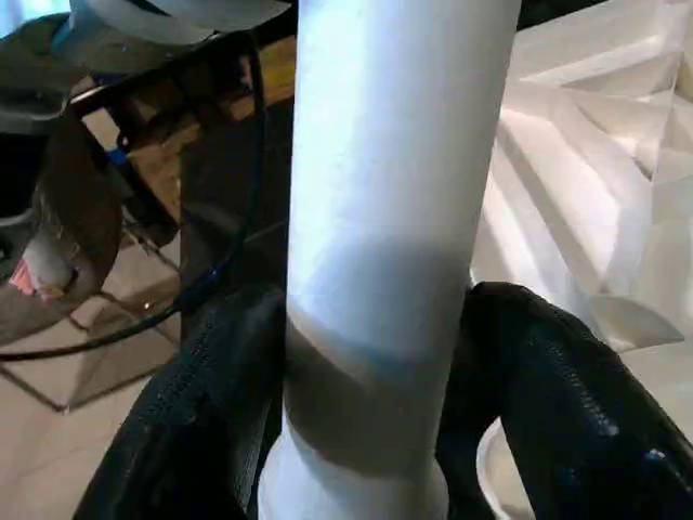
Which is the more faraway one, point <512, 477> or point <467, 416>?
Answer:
Point <467, 416>.
